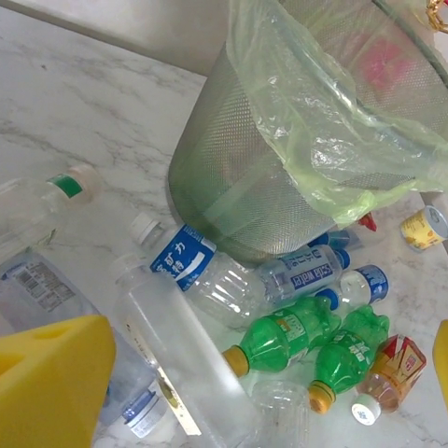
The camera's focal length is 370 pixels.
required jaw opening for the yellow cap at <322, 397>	2.9 cm
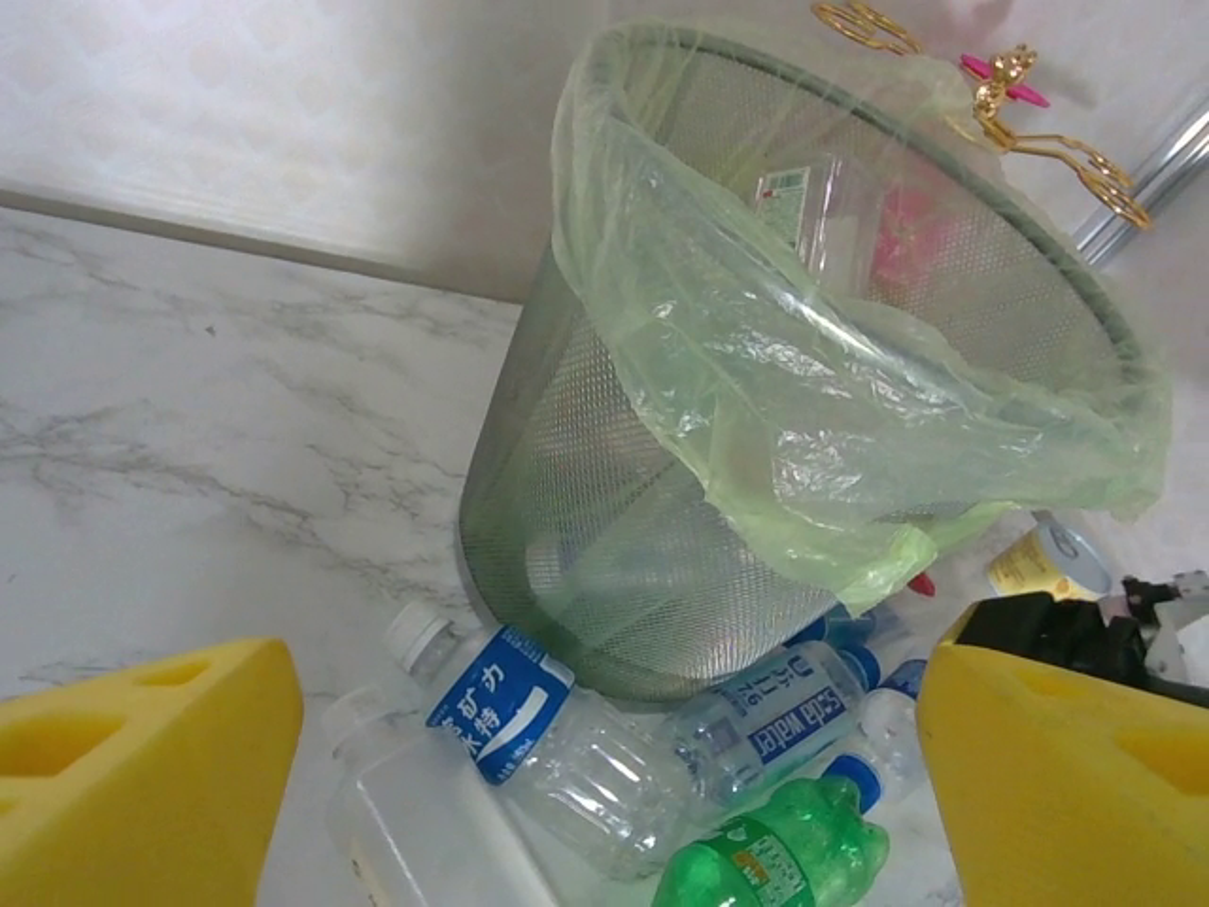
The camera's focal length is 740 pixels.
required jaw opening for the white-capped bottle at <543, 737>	5.5 cm
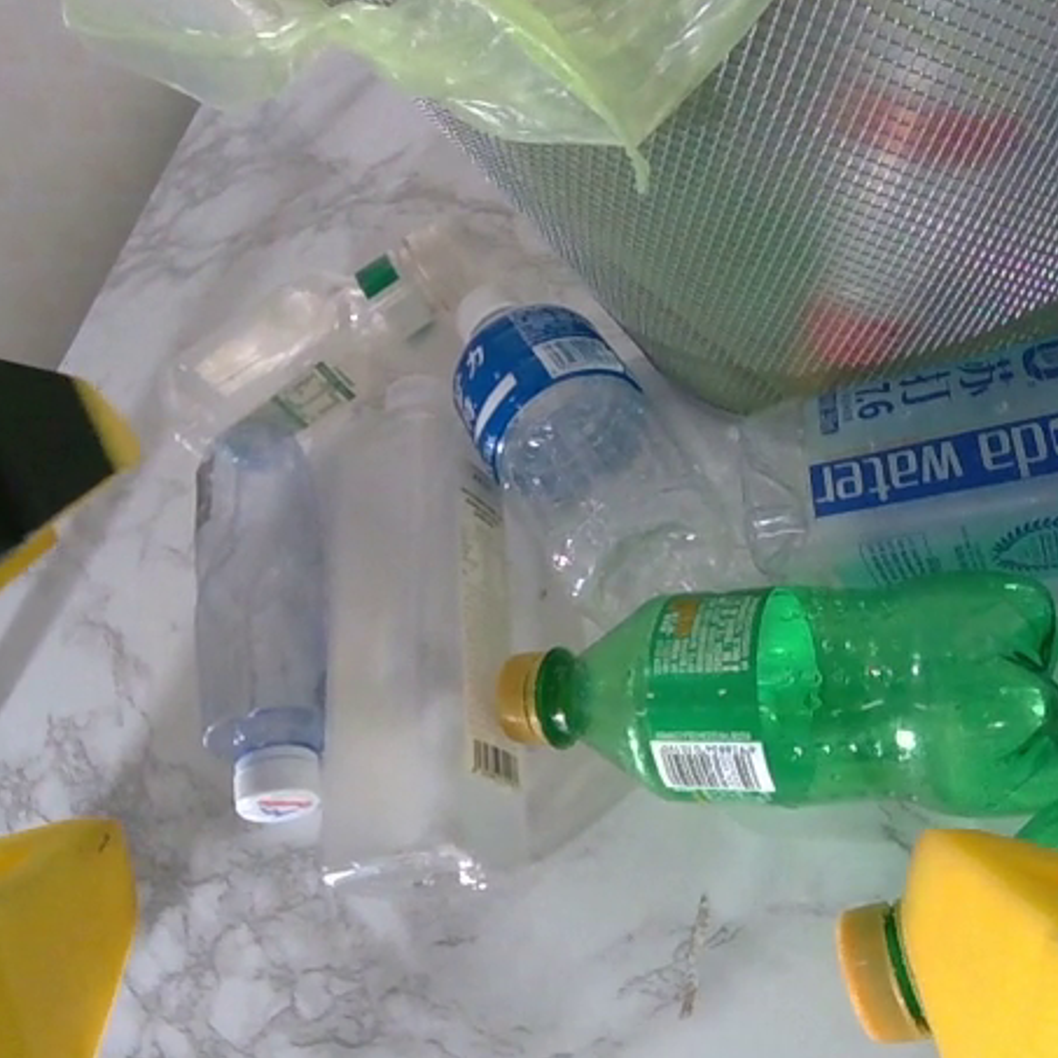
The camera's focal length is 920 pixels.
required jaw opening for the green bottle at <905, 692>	5.7 cm
